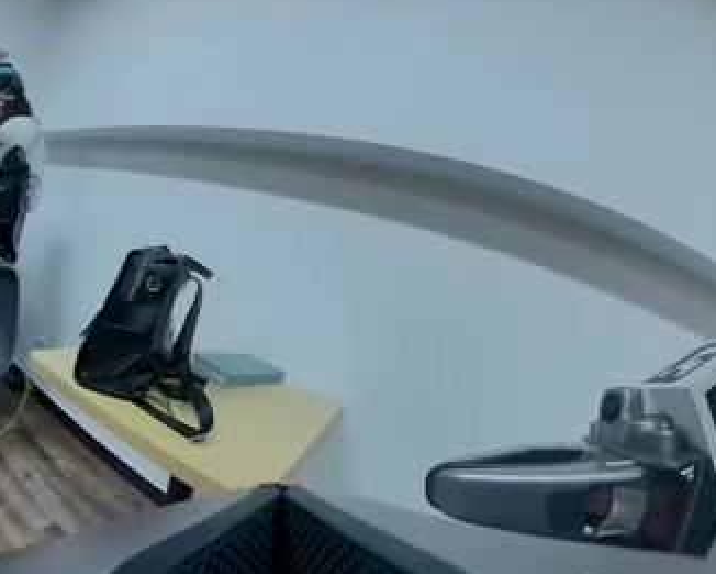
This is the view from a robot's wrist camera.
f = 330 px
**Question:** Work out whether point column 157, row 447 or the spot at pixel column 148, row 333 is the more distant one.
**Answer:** the spot at pixel column 148, row 333

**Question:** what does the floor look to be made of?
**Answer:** Wood or wood-look planks

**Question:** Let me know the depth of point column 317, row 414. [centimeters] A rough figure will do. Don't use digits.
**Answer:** eighty centimetres

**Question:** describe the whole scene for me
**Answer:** It's an indoor room with a pale wall crossed by a long grey rail or ledge that looks curved in this view. A yellow table against the wall holds a black backpack and a flat greenish item, and someone or something dressed in white and black is partly visible at the left edge. Grey and silver equipment, with a dark mesh-like part, fills the bottom and lower right.

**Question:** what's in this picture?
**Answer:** A black backpack and a flat greenish book-like item sit on a yellow tabletop against a pale wall, with a metallic gripper-like part at the lower right.

